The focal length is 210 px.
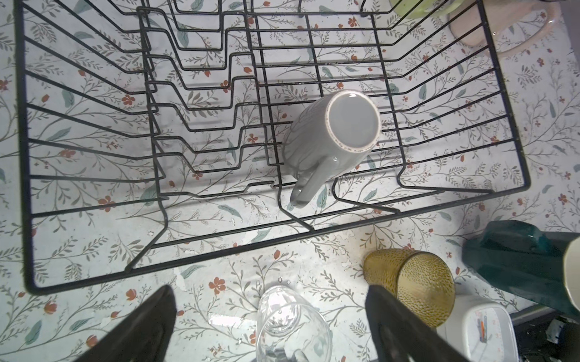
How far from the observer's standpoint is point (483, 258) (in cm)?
30.7

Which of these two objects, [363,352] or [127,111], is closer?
[127,111]

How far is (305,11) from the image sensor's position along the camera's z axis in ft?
1.06

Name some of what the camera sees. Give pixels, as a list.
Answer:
- clear glass (290,323)
- black wire dish rack (510,122)

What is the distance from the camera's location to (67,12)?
248 millimetres

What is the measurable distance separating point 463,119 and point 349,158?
0.31m

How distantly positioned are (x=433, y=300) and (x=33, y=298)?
1.462 ft

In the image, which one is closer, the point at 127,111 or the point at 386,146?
the point at 127,111

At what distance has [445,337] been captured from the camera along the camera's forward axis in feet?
0.99

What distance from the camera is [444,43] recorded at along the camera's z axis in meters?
0.38

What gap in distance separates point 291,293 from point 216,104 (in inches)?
9.97

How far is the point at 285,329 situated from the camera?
0.27 metres

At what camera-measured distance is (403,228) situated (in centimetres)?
32.5

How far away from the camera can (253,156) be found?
0.926 feet

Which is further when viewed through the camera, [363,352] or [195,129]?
[363,352]

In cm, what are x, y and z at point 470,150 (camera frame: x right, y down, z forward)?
(24.1, -3.9, 29.7)

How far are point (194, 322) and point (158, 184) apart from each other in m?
0.16

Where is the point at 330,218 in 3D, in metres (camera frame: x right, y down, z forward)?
(0.055, 0.049, 0.299)
